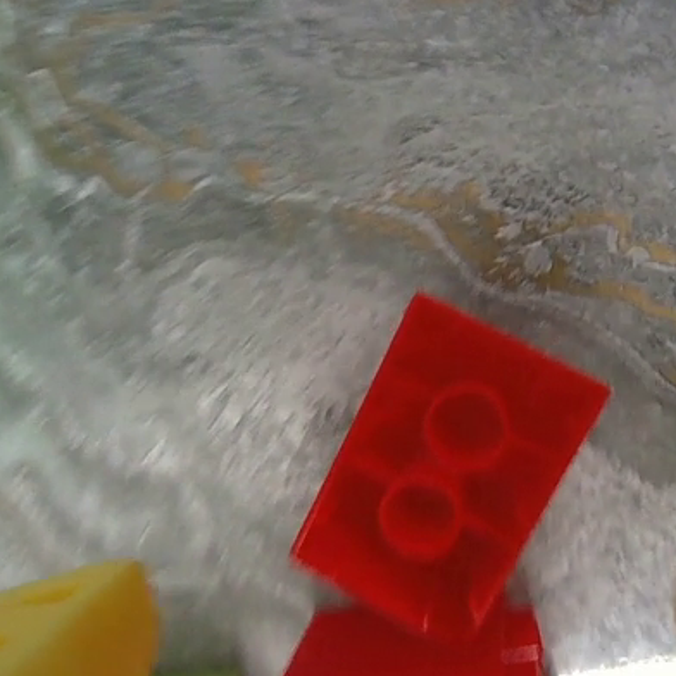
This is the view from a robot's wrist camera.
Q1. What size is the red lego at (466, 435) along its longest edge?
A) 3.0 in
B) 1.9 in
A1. B) 1.9 in

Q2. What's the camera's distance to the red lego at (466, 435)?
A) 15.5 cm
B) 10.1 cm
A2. B) 10.1 cm

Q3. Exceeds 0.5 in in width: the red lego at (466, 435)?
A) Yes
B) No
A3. A) Yes

